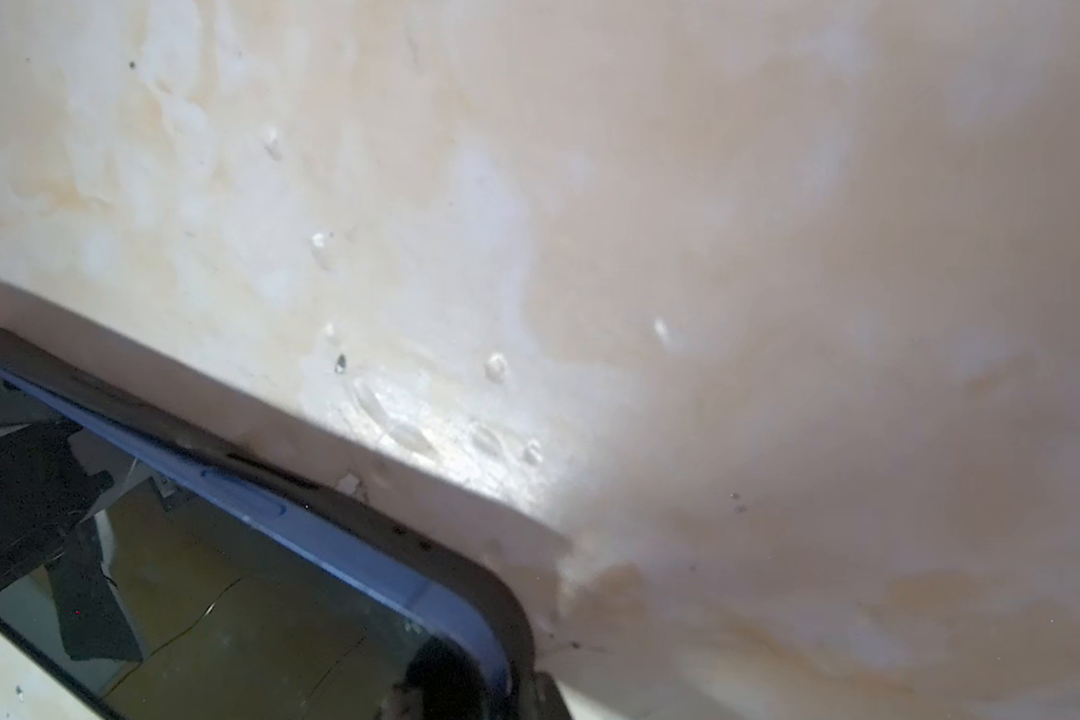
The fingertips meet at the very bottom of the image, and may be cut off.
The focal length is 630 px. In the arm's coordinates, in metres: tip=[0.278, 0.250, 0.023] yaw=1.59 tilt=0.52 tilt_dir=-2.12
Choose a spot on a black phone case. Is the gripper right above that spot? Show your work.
Black phone case: pixel (499, 596)
Going straight down, the gripper lands at: (466, 700)
Error right in the image ≈ 0.002 m
Error up in the image ≈ 0.012 m
Image right, in the arm's axes = (cos(yaw), sin(yaw)) = (cos(1.59), sin(1.59)) = (-0.019, 1.000)
Image up, in the arm's axes = (-sin(yaw), cos(yaw)) = (-1.000, -0.019)
Move = error right × image right + error up × image up = 0.002 × (-0.019, 1.000) + 0.012 × (-1.000, -0.019) = (-0.012, 0.002) m
Goal = tip + move = (0.278, 0.250) + (-0.012, 0.002) = (0.266, 0.252) m
Distance to move = √((-0.012)² + 0.002²) = 0.012 m
Lined up (within 0.02 m)? 0.012 < 0.02, so yes
